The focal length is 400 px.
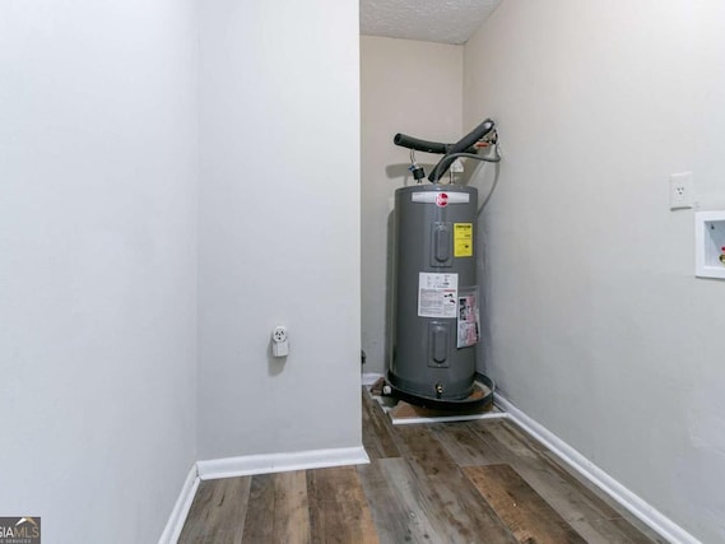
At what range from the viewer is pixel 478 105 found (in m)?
2.60

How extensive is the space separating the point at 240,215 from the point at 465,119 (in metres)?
1.85

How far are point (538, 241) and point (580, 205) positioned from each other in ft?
1.10

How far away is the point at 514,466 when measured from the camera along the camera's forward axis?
1.73 m

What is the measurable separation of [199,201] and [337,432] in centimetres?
114

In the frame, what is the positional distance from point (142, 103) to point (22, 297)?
665 mm

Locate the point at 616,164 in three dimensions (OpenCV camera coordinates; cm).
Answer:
(96, -40, 151)

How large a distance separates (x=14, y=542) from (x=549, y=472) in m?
1.75

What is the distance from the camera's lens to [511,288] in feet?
7.41

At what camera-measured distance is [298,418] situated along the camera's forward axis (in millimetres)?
1732

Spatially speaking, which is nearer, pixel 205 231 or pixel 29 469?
pixel 29 469

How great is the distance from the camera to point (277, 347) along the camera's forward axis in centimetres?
168

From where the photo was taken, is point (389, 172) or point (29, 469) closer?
point (29, 469)

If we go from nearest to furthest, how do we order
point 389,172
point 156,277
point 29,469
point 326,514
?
point 29,469 < point 156,277 < point 326,514 < point 389,172

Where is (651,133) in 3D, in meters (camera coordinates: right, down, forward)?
(0.98, -0.47, 1.35)

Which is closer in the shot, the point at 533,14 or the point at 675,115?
the point at 675,115

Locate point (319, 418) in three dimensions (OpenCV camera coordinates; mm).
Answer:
(-188, 636, 1751)

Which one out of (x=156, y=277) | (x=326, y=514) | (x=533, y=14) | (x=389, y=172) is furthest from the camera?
(x=389, y=172)

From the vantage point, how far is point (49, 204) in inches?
26.2

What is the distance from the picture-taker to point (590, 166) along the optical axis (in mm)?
1644

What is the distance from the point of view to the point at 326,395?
1.76 m

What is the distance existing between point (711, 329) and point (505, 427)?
118 centimetres

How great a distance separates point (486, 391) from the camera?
92.4 inches
